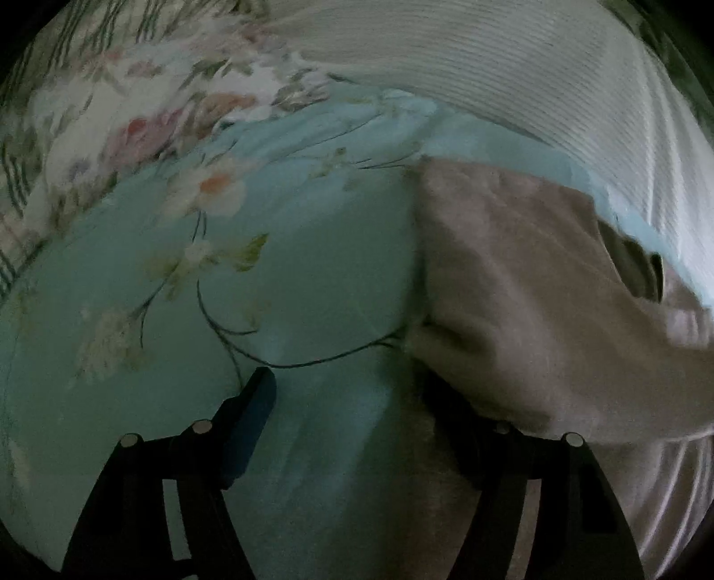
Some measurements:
Could you figure out which of the surface at (280, 124) and the surface at (459, 516) is farther away?

surface at (280, 124)

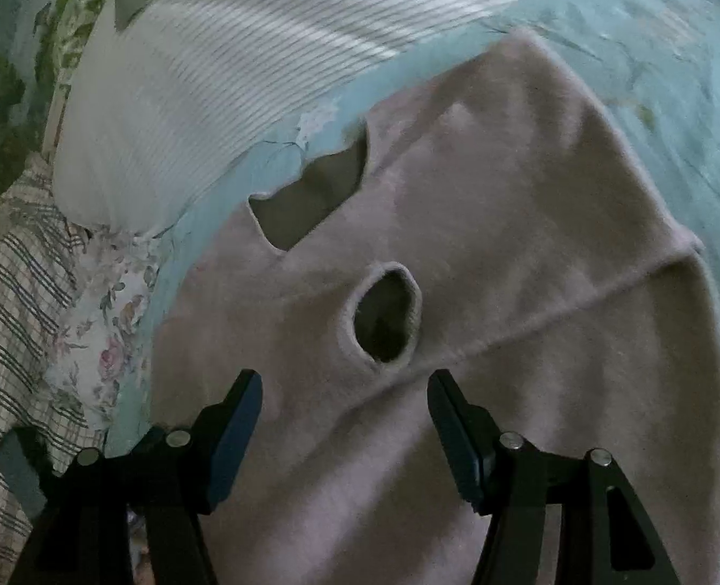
Could you figure out which of the surface at (486, 56) and the surface at (562, 81) is farther away?

surface at (486, 56)

